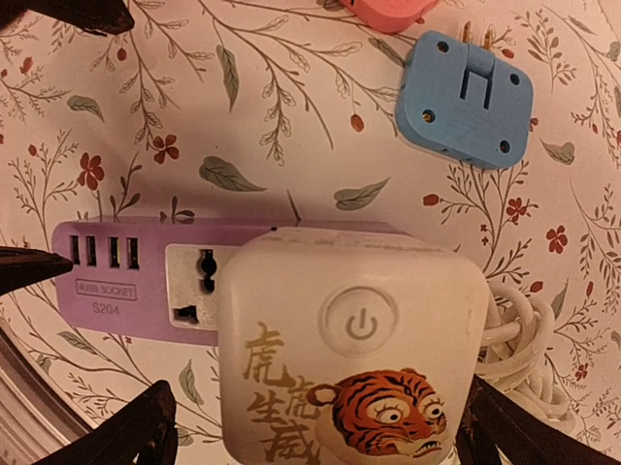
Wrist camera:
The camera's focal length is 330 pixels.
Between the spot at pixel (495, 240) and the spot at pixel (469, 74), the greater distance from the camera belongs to the spot at pixel (495, 240).
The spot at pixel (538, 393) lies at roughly 12.5 cm from the camera.
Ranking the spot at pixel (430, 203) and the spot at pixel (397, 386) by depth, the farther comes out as the spot at pixel (430, 203).
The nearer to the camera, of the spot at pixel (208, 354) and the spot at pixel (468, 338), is the spot at pixel (468, 338).
